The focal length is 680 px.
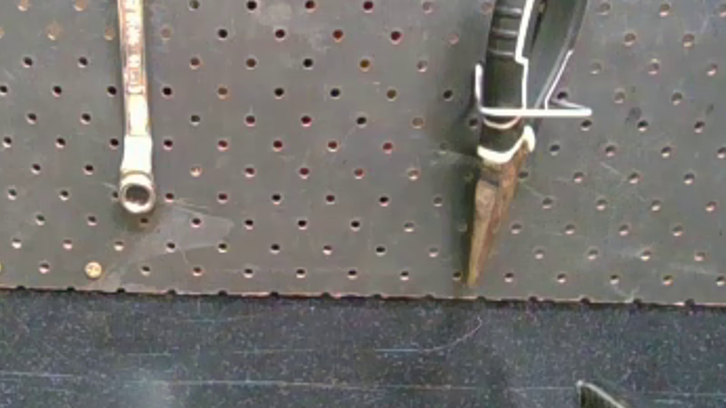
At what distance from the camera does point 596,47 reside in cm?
33.2

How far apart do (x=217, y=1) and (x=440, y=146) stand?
126 millimetres

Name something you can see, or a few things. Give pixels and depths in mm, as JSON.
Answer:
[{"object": "wrench", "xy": [125, 11], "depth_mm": 285}]

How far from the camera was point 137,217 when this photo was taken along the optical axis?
0.329 m

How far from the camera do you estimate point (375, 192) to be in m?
0.343

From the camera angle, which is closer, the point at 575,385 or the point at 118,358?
the point at 118,358

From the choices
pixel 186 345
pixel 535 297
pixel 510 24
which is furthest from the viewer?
pixel 535 297

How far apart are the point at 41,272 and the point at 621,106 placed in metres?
0.295

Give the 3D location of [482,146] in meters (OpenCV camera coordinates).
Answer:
(0.051, -0.026, 0.315)

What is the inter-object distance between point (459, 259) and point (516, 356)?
2.09 inches

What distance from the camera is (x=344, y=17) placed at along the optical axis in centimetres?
31.0

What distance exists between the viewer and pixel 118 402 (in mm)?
282

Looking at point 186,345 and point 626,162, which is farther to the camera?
point 626,162

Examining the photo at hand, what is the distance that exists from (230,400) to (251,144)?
118 mm

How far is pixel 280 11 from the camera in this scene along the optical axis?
0.304 metres

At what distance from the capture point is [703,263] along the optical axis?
38.0cm

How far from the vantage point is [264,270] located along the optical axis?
349 mm

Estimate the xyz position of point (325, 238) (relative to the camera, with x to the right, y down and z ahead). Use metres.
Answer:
(-0.020, 0.017, 0.348)
